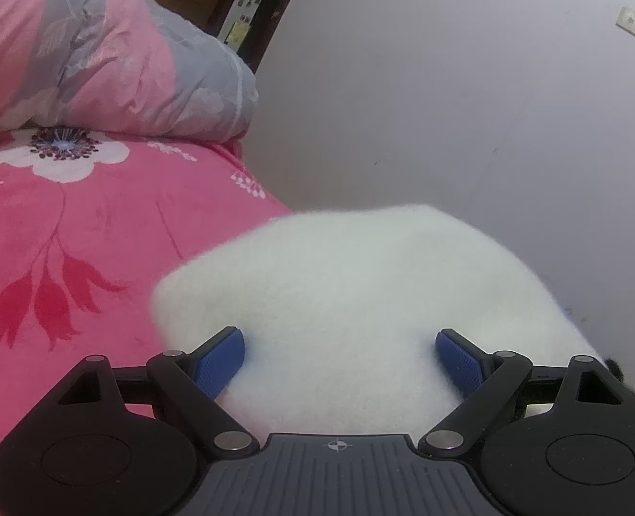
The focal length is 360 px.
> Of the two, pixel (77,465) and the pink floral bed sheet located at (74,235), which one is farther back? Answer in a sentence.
Seen from the camera, of pixel (77,465) and the pink floral bed sheet located at (74,235) the further one is the pink floral bed sheet located at (74,235).
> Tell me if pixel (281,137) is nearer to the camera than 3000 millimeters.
Yes.
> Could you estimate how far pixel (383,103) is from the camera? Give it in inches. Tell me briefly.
The camera is separated from pixel (383,103) by 48.1 inches.
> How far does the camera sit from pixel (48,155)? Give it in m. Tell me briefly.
The distance from the camera to pixel (48,155) is 0.380 meters.
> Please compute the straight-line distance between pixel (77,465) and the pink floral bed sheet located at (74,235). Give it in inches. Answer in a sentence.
The actual distance between pixel (77,465) and the pink floral bed sheet located at (74,235) is close to 13.1 inches.
